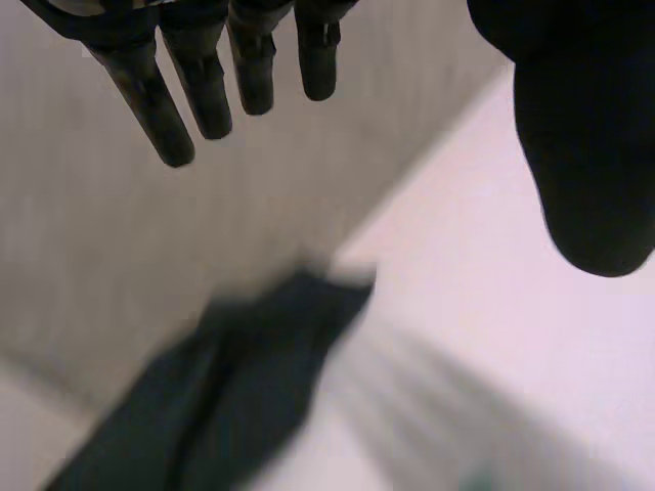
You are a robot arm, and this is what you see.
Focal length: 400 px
Question: Looking at this photo, is the dark garment at <235, 399> or the spot at pixel <407, 241> farther from where the picture was taken? Reply in plain English.
Answer: Between the dark garment at <235, 399> and the spot at pixel <407, 241>, the object deeper in the scene is the spot at pixel <407, 241>.

Question: please estimate depth for the spot at pixel <448, 332>
[cm] Reply in plain English.
Answer: The spot at pixel <448, 332> appears at a camera distance of 33.3 cm.

Question: Guess how far the spot at pixel <481, 355> is from the lens. [cm] Reply in plain English.
Answer: From the viewpoint of this photo, the spot at pixel <481, 355> is 29.4 cm away.

